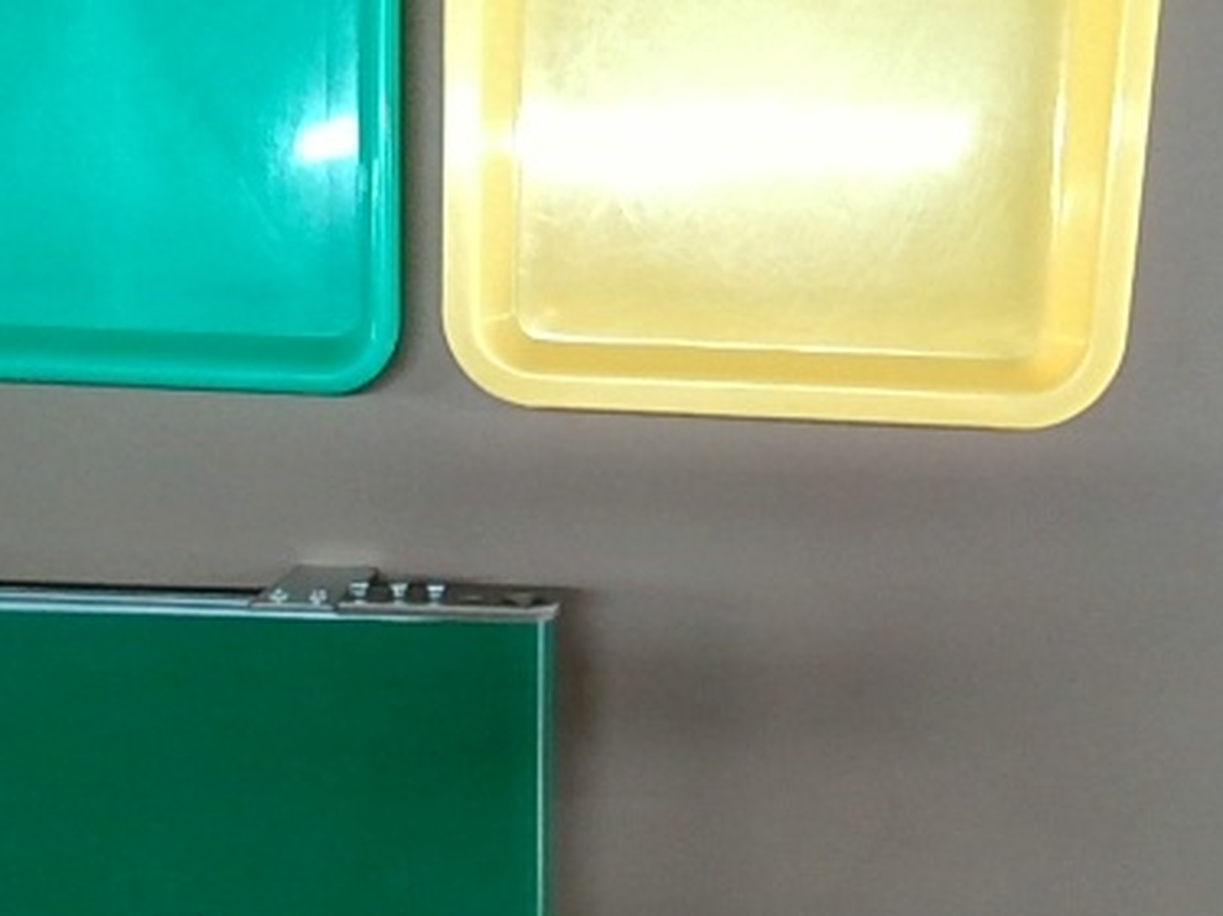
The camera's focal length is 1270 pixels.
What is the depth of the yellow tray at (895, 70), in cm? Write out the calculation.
True size ≈ 26.4 cm
Opposite edges: (448, 70), (1149, 70)
Size in the image = 1149 - 448 = 701 px
Depth = focal length · true size / size in the image = 1270 · 26.4 / 701 = 47.8 cm
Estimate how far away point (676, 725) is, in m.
0.549
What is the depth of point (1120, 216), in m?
0.481
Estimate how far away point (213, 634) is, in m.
0.475
